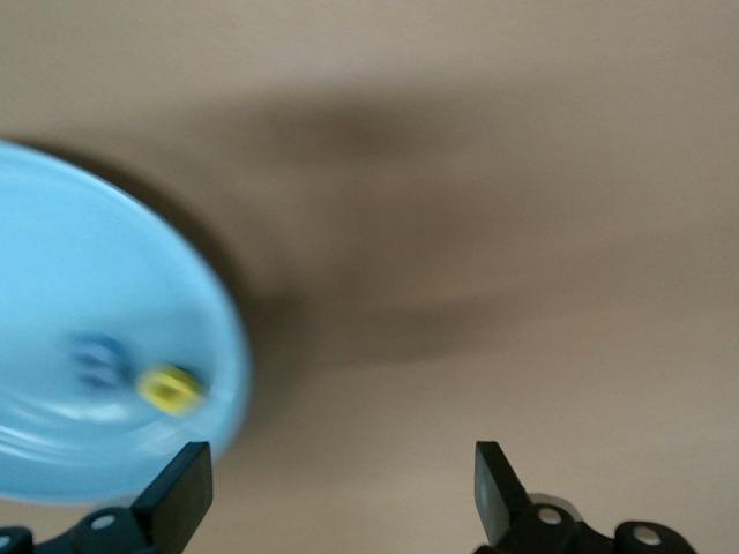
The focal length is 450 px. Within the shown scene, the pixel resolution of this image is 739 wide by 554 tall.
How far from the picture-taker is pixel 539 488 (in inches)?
12.36

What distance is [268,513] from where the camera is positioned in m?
0.30

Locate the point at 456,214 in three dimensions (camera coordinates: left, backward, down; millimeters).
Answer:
(-41, -219, -33)

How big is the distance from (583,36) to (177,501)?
0.749ft

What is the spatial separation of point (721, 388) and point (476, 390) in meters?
0.16

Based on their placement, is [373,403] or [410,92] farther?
[373,403]

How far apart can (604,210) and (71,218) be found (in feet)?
0.83

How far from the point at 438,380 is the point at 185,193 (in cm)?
17.0

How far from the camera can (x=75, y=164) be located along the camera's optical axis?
195mm

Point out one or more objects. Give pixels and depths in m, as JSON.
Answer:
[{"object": "blue plate", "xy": [69, 266], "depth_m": 0.209}]

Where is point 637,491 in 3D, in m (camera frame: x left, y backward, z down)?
(-0.193, -0.323, 0.153)

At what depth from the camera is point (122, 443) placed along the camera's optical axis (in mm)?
251

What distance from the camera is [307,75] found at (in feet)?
0.61

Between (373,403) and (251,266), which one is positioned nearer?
(251,266)

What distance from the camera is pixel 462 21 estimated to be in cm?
18.2

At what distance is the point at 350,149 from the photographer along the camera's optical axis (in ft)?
0.66

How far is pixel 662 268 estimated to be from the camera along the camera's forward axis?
24.1cm

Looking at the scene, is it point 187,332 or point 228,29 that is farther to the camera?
point 187,332
